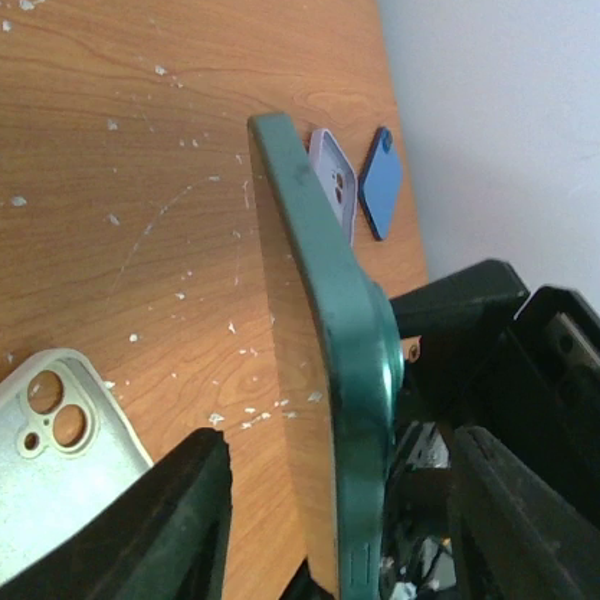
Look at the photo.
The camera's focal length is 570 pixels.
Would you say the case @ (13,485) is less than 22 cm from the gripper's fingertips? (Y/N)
Y
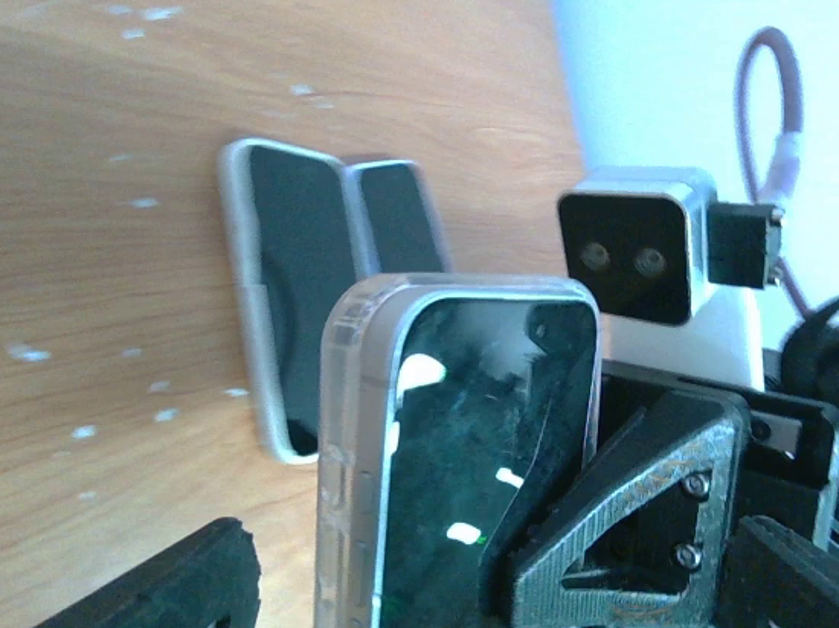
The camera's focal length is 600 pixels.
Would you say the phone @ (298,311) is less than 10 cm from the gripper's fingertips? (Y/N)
N
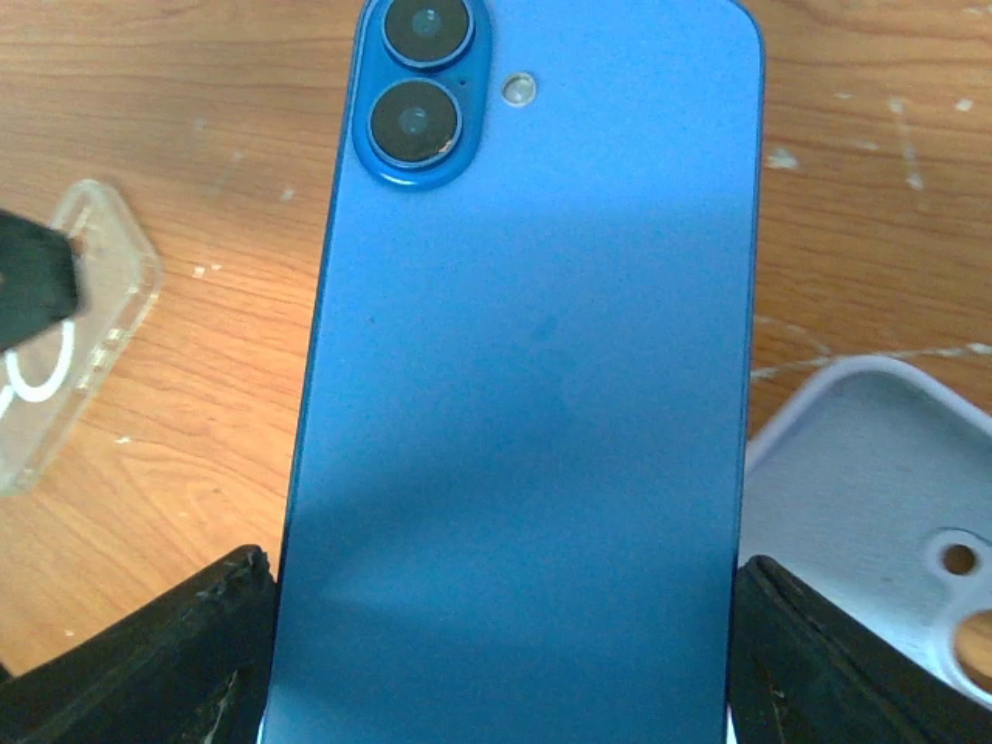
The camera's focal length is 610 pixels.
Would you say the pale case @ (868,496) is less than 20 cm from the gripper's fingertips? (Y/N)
Y
